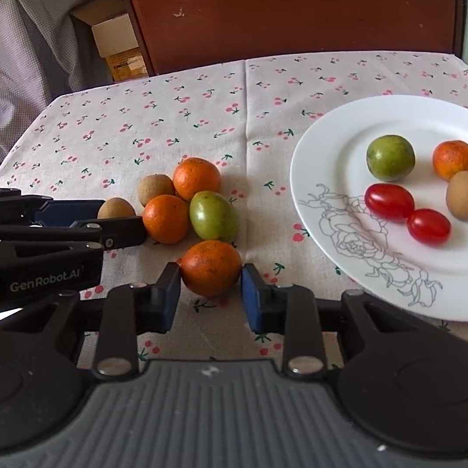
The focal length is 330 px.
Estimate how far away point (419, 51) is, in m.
0.332
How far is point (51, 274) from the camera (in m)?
0.111
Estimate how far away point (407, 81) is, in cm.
28.0
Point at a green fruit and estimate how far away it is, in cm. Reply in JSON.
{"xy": [389, 154], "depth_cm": 17.7}
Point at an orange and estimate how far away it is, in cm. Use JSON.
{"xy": [209, 266], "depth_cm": 13.8}
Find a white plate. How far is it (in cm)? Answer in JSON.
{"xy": [418, 279], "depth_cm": 13.2}
